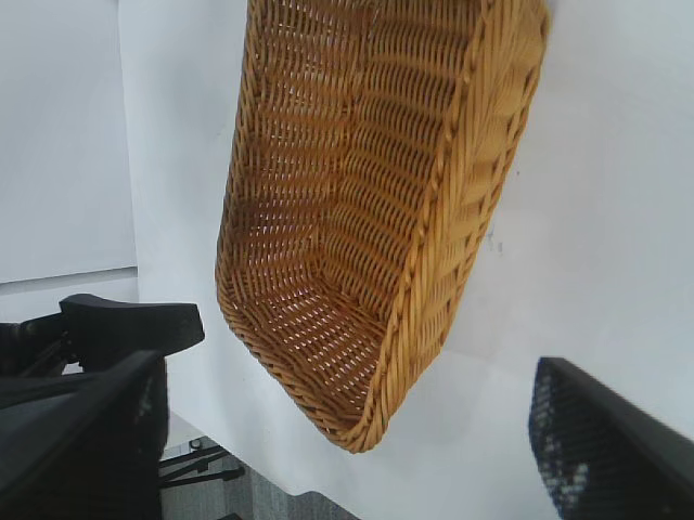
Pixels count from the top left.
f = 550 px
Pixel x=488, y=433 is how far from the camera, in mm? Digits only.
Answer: 336
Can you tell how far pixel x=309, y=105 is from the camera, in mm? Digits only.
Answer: 376
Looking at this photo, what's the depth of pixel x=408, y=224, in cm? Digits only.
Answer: 36.3
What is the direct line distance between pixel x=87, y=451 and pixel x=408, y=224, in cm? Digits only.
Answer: 29.1
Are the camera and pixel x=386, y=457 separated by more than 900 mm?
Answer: No.
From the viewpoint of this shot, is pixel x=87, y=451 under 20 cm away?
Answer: Yes.
